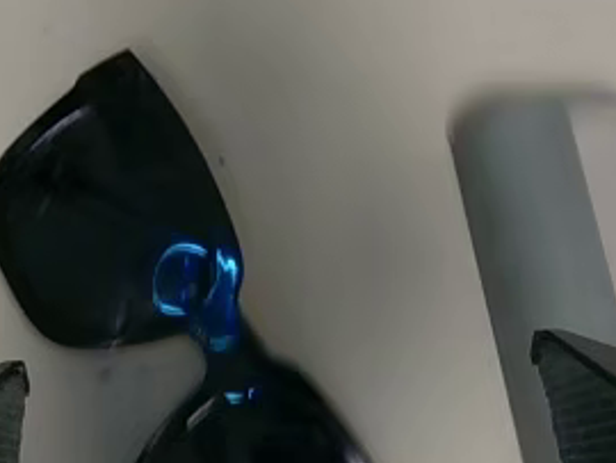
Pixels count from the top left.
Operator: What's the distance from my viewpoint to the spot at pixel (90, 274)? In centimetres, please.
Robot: Depth: 20.4 cm.
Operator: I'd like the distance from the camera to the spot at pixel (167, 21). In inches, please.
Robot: That's 9.1 in.
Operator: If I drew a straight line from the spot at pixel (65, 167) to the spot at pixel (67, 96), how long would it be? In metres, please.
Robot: About 0.018 m apart.
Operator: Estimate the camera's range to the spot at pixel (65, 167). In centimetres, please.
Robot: Depth: 20.9 cm.
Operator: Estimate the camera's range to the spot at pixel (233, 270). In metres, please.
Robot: That's 0.216 m.
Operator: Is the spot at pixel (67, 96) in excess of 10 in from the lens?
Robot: No.
